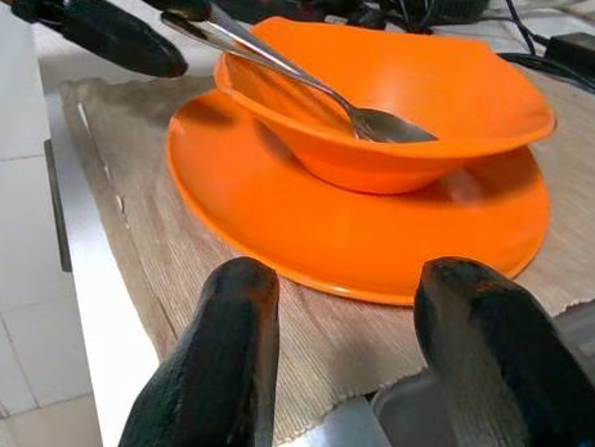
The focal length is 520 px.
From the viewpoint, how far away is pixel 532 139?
233mm

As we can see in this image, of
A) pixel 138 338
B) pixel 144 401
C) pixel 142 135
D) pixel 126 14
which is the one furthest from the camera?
pixel 142 135

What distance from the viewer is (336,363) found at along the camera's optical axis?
18.4 cm

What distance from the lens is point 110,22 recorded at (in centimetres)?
26.4

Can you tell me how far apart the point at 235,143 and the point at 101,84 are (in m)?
0.15

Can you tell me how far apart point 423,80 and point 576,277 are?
6.47 inches

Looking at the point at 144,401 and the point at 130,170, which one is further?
the point at 130,170

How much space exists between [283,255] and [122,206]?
0.10 meters

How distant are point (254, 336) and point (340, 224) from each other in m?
0.19

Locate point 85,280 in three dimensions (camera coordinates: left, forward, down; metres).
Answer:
(0.093, 0.228, 0.025)

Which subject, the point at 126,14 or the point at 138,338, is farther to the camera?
the point at 126,14

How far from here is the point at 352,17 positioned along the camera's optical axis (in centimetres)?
52.9

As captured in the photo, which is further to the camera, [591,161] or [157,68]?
[591,161]

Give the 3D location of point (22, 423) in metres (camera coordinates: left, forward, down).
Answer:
(0.516, 0.968, 0.375)

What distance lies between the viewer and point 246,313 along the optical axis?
8.0 cm

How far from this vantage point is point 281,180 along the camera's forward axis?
0.29 meters

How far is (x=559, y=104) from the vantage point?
42.6 centimetres

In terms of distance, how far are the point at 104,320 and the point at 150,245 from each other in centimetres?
5.0

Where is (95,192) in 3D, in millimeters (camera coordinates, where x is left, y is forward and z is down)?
(111, 287, -17)

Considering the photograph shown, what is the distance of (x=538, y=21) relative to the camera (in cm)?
57.6

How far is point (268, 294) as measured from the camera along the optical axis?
9.1cm

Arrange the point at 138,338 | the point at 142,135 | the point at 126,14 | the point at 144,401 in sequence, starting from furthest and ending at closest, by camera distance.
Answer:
the point at 142,135 → the point at 126,14 → the point at 138,338 → the point at 144,401

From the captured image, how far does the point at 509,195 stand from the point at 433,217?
51mm
